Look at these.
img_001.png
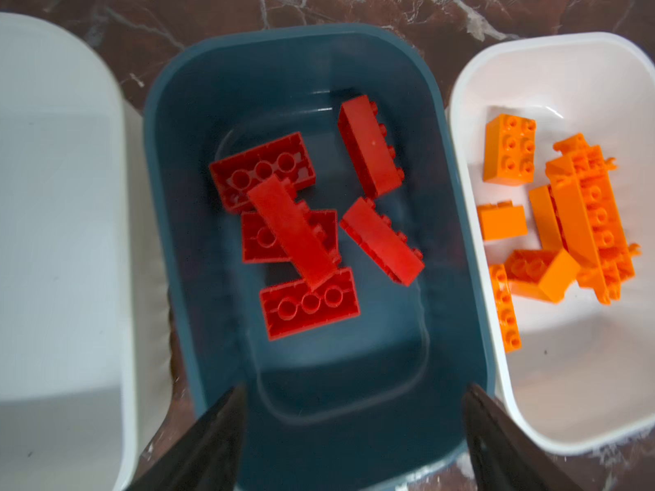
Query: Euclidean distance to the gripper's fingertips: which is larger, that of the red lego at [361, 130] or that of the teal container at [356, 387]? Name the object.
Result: red lego
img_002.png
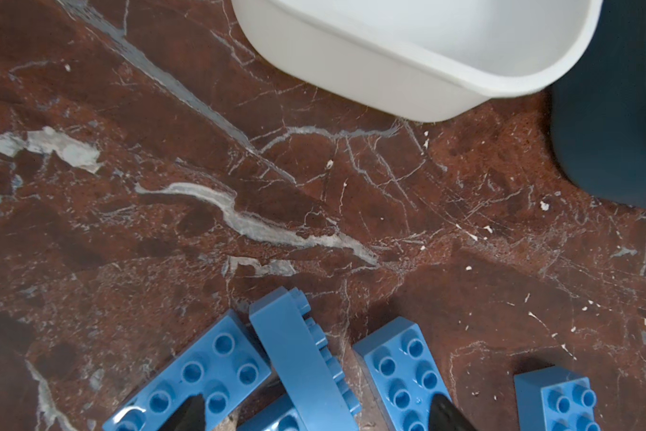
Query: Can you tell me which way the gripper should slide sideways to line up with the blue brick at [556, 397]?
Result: right
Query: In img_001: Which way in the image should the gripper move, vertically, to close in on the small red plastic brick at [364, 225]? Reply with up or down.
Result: up
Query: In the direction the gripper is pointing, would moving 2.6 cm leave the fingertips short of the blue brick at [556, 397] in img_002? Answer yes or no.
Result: Yes.
